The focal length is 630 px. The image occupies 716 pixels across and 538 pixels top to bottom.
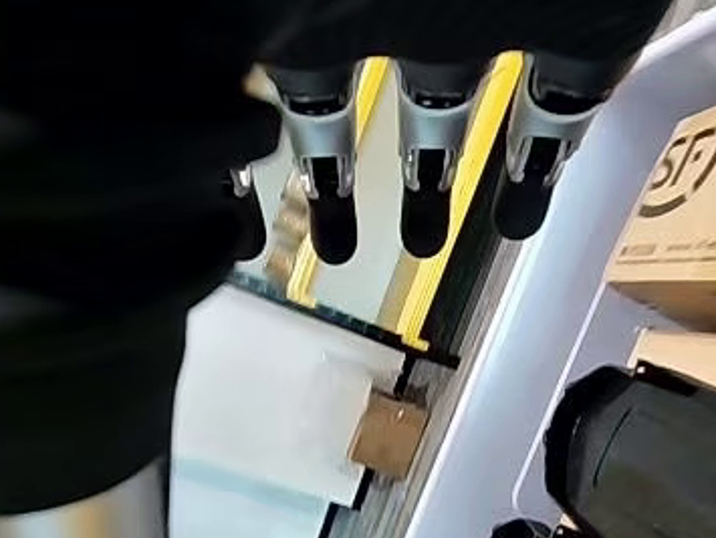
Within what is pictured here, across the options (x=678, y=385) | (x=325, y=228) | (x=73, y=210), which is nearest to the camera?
(x=73, y=210)

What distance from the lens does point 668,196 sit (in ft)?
1.502

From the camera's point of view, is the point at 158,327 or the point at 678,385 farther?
the point at 678,385

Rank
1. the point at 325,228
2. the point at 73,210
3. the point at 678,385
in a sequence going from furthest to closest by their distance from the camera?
the point at 678,385, the point at 325,228, the point at 73,210

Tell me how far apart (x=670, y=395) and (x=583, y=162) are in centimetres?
23.0

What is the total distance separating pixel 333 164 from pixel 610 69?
0.072 metres

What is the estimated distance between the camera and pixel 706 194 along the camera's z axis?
1.370 ft

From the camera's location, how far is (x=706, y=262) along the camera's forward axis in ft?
1.273

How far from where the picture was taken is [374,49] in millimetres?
83

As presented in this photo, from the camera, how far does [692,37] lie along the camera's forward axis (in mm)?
442

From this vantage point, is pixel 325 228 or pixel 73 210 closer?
pixel 73 210

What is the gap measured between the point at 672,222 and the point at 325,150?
14.18 inches

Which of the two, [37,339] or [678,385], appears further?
[678,385]

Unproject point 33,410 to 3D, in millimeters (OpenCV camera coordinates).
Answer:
(-31, 14, 60)

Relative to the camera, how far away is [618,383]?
1.439 ft

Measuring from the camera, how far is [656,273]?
1.417 feet

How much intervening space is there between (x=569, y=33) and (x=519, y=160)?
0.063 meters

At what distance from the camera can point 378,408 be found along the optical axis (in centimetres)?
161.1

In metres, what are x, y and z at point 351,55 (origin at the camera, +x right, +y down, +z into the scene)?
(-0.001, -0.026, 0.085)

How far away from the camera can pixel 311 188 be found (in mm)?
167

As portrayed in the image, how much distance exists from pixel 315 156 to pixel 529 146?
4.8 centimetres

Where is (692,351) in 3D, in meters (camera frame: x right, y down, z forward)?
(0.218, 0.054, 0.411)
